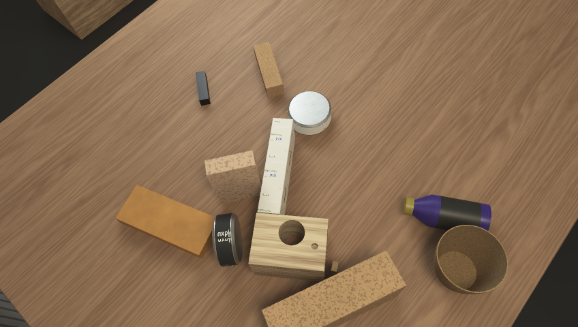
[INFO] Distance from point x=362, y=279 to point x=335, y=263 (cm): 5.8
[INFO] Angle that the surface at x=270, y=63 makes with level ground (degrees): 0
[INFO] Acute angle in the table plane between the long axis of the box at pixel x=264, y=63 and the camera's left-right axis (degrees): 75
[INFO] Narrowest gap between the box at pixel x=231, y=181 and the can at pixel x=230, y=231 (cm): 3.9
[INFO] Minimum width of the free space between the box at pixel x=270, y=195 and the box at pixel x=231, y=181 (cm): 0.4
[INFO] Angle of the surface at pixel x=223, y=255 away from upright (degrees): 38
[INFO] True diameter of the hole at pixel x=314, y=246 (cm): 1.0
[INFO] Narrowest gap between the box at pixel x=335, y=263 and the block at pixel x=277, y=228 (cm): 1.0
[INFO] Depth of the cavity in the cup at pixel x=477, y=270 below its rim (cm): 8.2
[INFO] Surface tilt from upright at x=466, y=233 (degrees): 9
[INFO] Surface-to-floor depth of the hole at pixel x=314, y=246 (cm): 1.0
